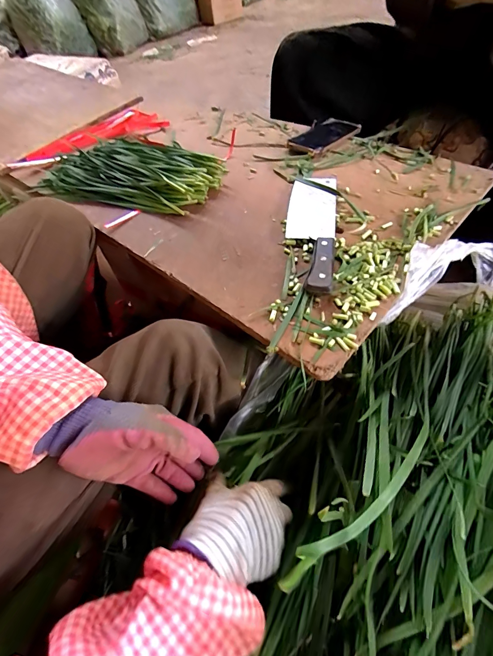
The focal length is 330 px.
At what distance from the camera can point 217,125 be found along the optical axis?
795 mm

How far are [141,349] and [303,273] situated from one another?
21.9 cm

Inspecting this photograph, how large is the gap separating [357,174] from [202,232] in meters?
0.297

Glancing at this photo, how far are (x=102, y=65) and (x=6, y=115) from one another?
431 mm

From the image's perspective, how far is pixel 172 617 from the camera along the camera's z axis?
0.826 feet

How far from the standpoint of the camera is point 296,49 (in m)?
0.753

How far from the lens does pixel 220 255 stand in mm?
457

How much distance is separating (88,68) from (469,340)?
1.382 meters

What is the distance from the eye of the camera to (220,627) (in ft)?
0.875

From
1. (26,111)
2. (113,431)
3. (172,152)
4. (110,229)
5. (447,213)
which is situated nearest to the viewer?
(113,431)

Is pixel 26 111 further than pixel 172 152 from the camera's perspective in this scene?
Yes

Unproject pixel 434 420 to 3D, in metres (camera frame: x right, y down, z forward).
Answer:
(0.211, 0.105, 0.369)

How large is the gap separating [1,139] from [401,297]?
0.986m

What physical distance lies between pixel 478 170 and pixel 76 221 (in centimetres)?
66.5

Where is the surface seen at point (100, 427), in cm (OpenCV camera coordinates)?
(-12.3, 8.4, 27.6)

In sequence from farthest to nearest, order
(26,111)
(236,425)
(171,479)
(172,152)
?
1. (26,111)
2. (172,152)
3. (236,425)
4. (171,479)

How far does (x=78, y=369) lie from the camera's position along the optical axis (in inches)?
12.38

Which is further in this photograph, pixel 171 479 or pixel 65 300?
pixel 65 300

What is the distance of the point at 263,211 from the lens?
20.52 inches

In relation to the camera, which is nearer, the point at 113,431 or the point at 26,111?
the point at 113,431

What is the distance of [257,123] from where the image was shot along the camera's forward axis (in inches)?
30.03

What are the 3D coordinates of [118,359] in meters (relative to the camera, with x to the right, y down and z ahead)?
(-0.142, 0.034, 0.363)

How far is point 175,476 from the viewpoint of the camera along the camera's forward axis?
1.163 feet
